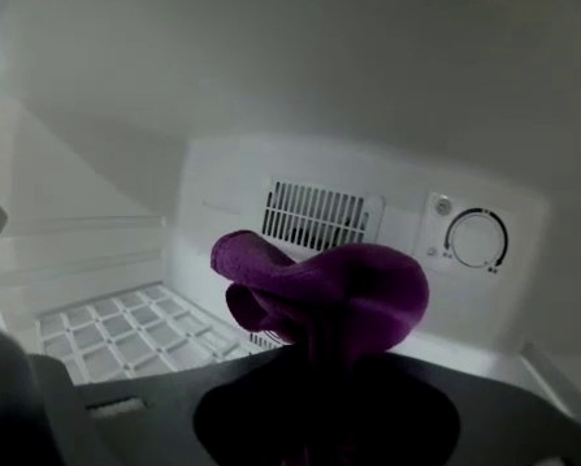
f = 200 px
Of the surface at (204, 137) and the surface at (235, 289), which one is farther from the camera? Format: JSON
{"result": "surface at (204, 137)"}

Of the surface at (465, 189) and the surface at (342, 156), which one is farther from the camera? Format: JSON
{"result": "surface at (342, 156)"}

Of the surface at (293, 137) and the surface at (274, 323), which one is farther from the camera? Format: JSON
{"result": "surface at (293, 137)"}

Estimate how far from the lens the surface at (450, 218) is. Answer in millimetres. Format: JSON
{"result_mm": 92}

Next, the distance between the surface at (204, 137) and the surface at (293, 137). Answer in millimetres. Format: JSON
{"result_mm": 98}

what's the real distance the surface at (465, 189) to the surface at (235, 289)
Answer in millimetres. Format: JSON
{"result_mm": 144}

